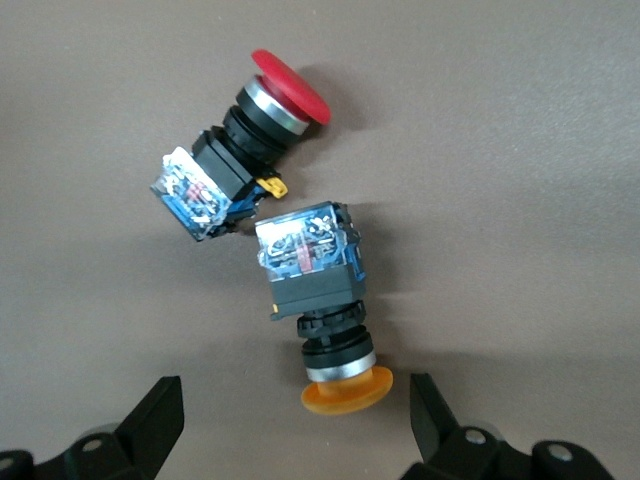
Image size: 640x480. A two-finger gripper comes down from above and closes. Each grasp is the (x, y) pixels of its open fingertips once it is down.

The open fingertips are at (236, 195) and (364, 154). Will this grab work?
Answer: No

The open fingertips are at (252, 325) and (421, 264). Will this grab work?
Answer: Yes

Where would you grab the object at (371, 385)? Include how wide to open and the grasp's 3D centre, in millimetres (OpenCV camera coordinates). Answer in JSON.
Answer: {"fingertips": [[268, 310], [398, 283]], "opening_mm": 61, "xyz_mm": [3, 25, 170]}

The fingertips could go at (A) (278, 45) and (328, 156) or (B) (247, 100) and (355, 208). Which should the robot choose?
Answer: A

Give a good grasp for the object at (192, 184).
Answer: [[215, 246], [304, 63]]

